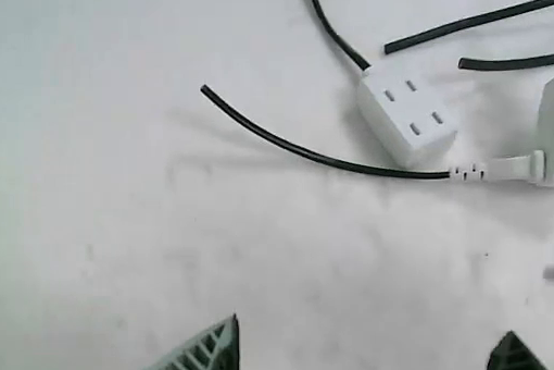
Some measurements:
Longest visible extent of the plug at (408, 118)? 5.2 centimetres
